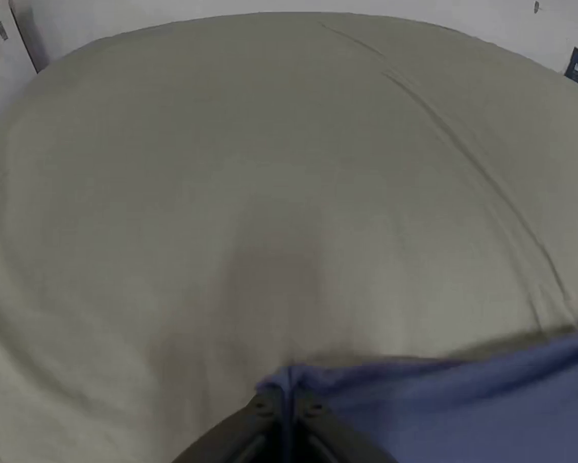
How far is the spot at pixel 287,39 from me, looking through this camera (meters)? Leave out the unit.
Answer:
0.397
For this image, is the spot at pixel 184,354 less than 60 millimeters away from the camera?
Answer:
no
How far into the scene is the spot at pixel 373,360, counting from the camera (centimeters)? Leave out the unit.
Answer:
11.6
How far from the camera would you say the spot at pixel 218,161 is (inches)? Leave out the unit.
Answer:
7.8
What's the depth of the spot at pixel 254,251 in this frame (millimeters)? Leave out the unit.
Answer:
151
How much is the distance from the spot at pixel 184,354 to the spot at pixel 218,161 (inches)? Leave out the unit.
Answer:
5.2
